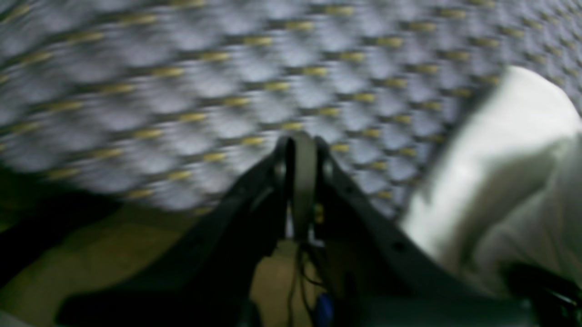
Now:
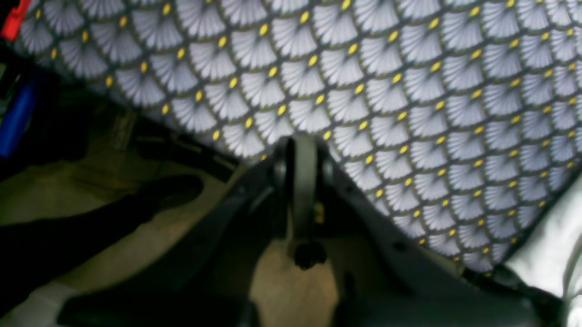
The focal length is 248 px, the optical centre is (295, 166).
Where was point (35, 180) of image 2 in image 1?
out of view
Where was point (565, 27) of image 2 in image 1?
out of view
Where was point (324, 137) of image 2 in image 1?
[154, 139]
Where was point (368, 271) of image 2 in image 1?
on the gripper
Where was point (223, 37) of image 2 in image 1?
out of view
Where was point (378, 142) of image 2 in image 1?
[225, 138]
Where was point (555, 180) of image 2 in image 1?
[425, 156]
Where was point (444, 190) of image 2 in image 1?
hidden
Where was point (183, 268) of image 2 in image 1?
on the gripper
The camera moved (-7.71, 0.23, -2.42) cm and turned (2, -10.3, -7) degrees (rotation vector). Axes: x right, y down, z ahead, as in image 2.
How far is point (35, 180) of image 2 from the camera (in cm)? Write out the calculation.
In image 1: out of view, so can't triangulate
Estimated depth ≈ 96.8 cm
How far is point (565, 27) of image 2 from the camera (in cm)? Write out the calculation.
In image 1: out of view, so can't triangulate
Estimated depth ≈ 17.0 cm
